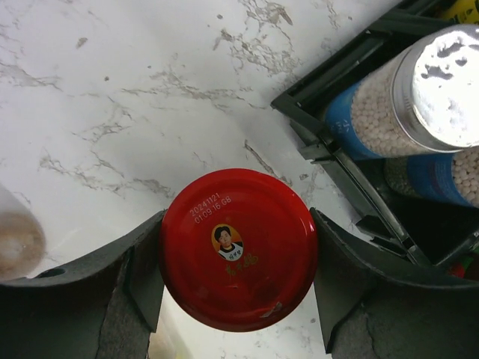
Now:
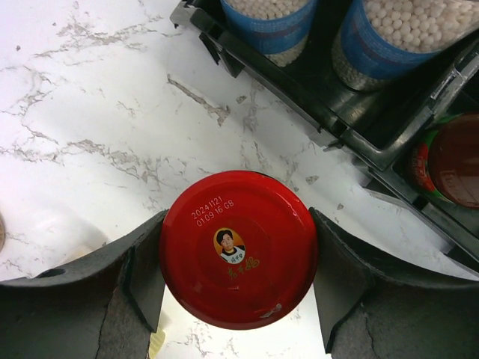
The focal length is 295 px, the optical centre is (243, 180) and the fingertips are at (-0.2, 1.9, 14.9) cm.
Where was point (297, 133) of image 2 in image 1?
[342, 215]
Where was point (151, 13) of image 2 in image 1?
[243, 84]
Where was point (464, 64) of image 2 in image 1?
out of view
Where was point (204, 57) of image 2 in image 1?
[282, 134]
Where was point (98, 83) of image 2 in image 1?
[178, 131]
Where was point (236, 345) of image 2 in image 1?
out of view
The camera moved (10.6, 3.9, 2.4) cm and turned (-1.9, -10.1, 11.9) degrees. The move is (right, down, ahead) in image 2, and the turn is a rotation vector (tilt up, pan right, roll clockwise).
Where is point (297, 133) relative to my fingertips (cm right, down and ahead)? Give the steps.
Same point in image 1: (342, 215)
Lens distortion: small
Corrected for the turn = (342, 215) rotated by (1.9, 10.1, -11.9) degrees = (408, 179)
Disparity in x = 408 - 297 = 111 px
Pixels from centre = 408 - 243 = 165 px
Depth = (focal length * move right - pixels from centre * move ahead) / disparity = (295 * 10.6 - 165 * 2.4) / 111 = (3127 - 396) / 111 = 2731 / 111 = 24.6 cm
Right of the camera = (x - centre x) * depth / focal length = (297 - 243) * 24.6 / 295 = 4.5 cm
Down from the camera = (y - centre y) * depth / focal length = (133 - 180) * 24.6 / 295 = -3.9 cm
From the fingertips = (right, down, depth) - fingertips = (4.5, -3.9, 24.6) - (-0.2, 1.9, 14.9) = (4.7, -5.8, 9.7) cm
Between the fingers? no
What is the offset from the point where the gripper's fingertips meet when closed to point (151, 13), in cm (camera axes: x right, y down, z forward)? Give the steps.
Same point in image 1: (243, 84)
Lens distortion: small
Corrected for the turn = (243, 84) rotated by (1.9, 10.1, -11.9) degrees = (274, 69)
Disparity in x = 274 - 151 = 123 px
Pixels from centre = 274 - 243 = 31 px
Depth = (focal length * move right - pixels from centre * move ahead) / disparity = (295 * 10.6 - 31 * 2.4) / 123 = (3127 - 74.4) / 123 = 3052.6 / 123 = 24.8 cm
Right of the camera ≈ -7.9 cm
Down from the camera ≈ -14.2 cm
From the fingertips = (right, down, depth) - fingertips = (-7.9, -14.2, 24.8) - (-0.2, 1.9, 14.9) = (-7.7, -16.1, 9.9) cm
Between the fingers? no
